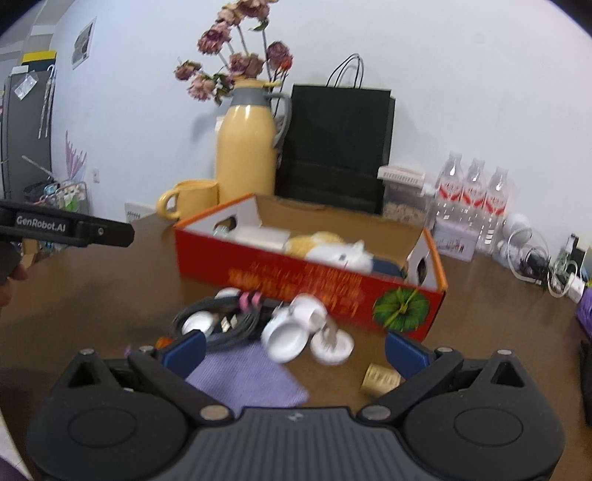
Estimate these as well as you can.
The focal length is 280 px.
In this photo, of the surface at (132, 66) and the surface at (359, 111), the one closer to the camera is the surface at (359, 111).
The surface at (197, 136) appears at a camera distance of 87 cm.
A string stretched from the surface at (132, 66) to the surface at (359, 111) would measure 117 cm.
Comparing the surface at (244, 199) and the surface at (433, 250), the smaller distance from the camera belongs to the surface at (433, 250).
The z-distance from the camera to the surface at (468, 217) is 56 cm.
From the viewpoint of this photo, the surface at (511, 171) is 50 cm away.
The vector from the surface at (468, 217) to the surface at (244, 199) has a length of 51 cm.
